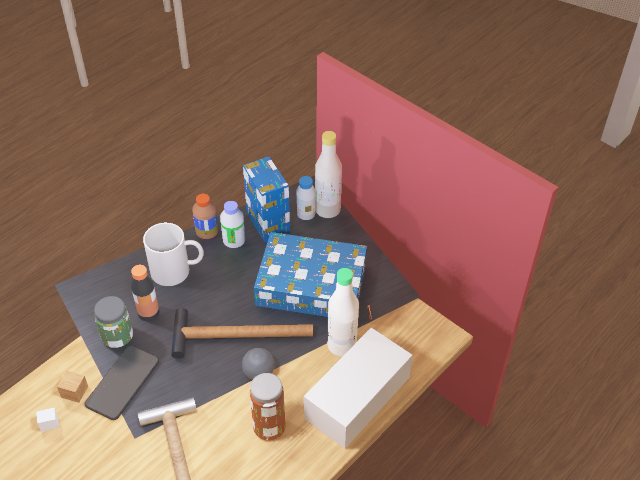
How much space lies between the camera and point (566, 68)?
3.444 meters

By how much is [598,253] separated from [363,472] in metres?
1.063

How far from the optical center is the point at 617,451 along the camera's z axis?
2388 millimetres

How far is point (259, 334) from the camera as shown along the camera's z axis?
187.6 cm

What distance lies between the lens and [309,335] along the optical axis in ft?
6.175

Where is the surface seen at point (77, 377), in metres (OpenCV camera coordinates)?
(-0.476, 0.270, 1.781)

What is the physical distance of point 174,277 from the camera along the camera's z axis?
6.447 ft

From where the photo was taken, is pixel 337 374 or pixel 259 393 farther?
pixel 337 374

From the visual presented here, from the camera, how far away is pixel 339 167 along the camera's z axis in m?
2.018

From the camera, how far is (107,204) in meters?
2.967

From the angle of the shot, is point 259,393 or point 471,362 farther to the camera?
point 471,362

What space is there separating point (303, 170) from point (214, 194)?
1.031 ft

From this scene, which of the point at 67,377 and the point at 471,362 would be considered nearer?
the point at 67,377

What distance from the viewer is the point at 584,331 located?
103.98 inches

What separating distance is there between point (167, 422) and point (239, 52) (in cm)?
206.7

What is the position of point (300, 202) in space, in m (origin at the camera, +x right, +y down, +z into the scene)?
(-0.045, -0.086, 2.073)

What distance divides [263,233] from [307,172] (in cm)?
104.8
